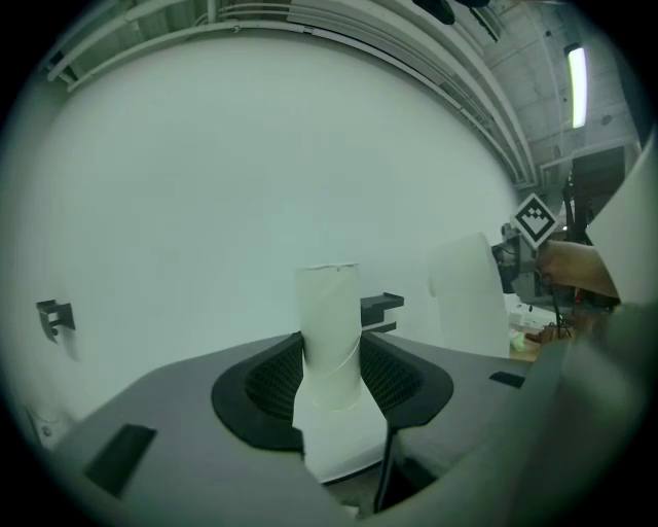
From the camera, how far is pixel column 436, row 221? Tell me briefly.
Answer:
The depth of pixel column 436, row 221 is 58.5 cm.
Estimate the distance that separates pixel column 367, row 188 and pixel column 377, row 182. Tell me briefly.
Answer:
Going straight from pixel column 367, row 188 to pixel column 377, row 182 covers 5.7 cm.
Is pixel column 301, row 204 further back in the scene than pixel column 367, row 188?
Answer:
no
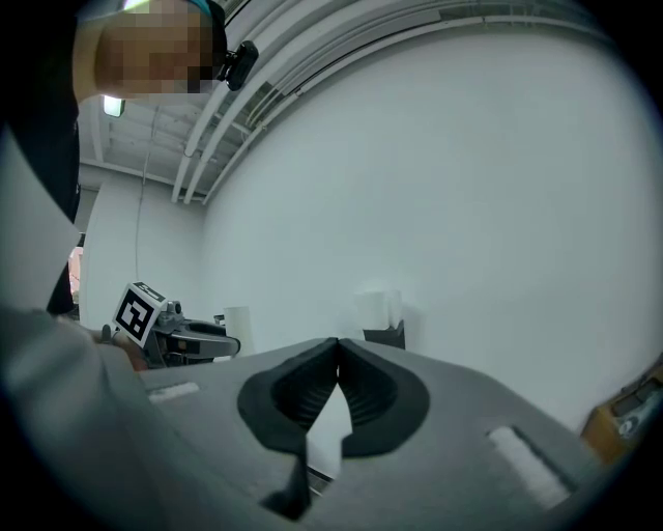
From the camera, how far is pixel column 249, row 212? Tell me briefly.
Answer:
The depth of pixel column 249, row 212 is 99.6 cm.
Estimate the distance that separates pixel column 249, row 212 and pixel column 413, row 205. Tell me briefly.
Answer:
Going straight from pixel column 249, row 212 to pixel column 413, row 205 covers 102.6 cm.
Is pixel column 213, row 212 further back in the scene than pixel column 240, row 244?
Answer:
yes
